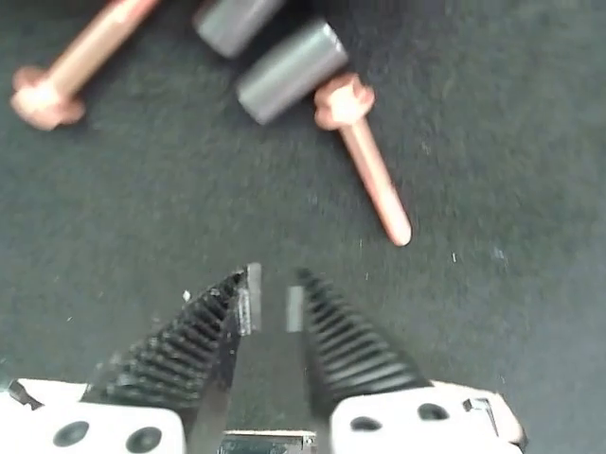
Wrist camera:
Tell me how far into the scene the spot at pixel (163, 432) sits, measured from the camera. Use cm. 7.0 cm
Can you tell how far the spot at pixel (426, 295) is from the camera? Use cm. 18.7 cm
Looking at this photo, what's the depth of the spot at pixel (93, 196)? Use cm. 17.4 cm
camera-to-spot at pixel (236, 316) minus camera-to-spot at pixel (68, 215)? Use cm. -6.3 cm
